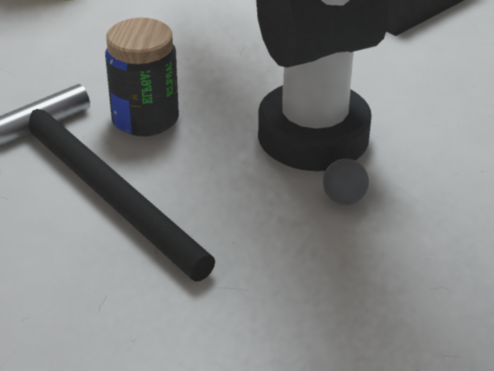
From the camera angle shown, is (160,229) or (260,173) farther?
(260,173)

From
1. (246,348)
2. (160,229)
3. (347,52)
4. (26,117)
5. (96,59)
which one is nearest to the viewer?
(246,348)

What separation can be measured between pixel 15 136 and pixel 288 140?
254mm

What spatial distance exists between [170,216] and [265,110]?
0.462 feet

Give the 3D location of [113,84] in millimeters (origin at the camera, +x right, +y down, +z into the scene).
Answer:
(-123, -92, 898)

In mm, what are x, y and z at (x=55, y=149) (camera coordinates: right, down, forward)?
(-172, -32, 884)

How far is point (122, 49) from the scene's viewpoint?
0.87 m

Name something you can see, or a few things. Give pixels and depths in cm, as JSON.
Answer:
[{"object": "ball", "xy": [346, 182], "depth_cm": 82.7}]

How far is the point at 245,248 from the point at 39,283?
0.17 meters

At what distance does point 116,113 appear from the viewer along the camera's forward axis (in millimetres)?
918

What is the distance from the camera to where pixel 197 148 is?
914 millimetres

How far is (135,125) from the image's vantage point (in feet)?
3.00

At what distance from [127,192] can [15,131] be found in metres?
0.15

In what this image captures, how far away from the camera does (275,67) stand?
3.355 ft

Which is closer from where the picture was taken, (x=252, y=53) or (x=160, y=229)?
(x=160, y=229)

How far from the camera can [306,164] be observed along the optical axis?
881 millimetres

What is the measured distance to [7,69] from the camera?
1016 mm

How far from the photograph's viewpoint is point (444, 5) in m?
1.11
